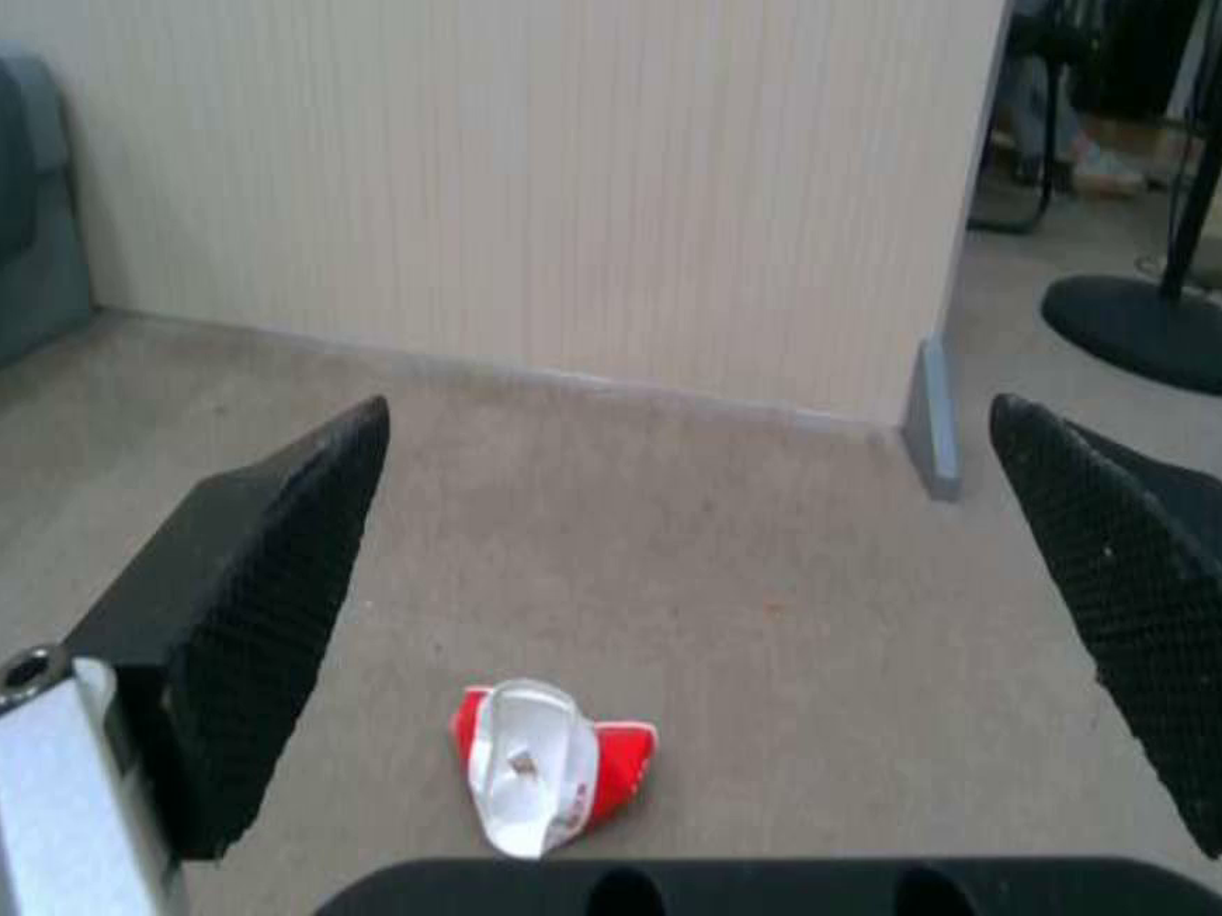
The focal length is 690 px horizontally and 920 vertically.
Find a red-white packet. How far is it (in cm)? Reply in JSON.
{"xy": [551, 764], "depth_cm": 47.8}
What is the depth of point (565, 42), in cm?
86.1
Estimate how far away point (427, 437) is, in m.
0.892
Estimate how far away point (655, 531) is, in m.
0.787
